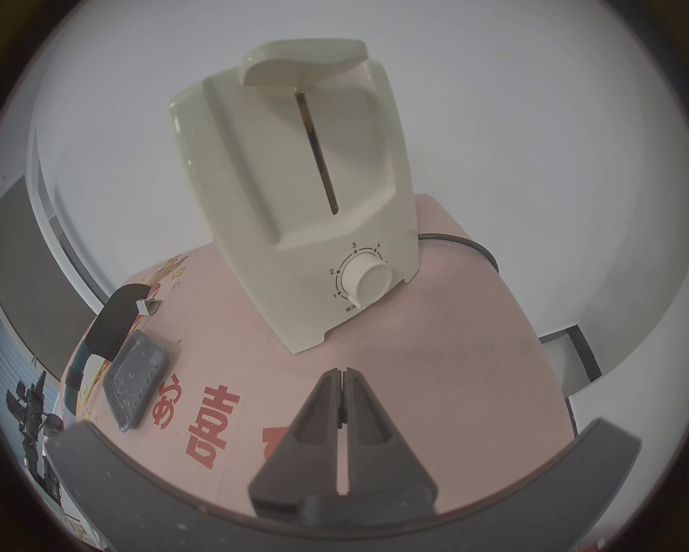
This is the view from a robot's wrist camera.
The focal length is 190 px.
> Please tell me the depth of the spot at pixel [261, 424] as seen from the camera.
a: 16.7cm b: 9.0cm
b: 9.0cm
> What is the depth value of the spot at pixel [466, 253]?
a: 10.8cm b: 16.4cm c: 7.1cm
b: 16.4cm
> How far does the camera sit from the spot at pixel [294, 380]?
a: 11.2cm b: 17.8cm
a: 11.2cm
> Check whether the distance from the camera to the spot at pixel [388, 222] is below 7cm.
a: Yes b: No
b: No
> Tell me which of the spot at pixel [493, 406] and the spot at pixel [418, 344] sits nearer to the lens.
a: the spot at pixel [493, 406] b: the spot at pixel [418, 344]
a: the spot at pixel [493, 406]
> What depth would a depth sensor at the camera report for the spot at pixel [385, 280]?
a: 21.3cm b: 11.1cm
b: 11.1cm
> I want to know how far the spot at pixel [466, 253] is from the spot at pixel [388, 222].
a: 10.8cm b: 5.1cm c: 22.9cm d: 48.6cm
a: 10.8cm
